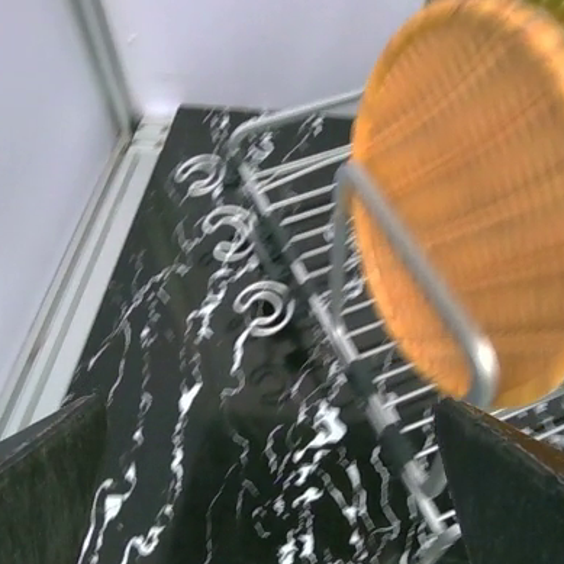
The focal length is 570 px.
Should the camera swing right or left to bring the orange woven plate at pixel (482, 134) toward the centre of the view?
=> right
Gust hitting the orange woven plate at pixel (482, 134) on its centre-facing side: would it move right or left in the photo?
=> right
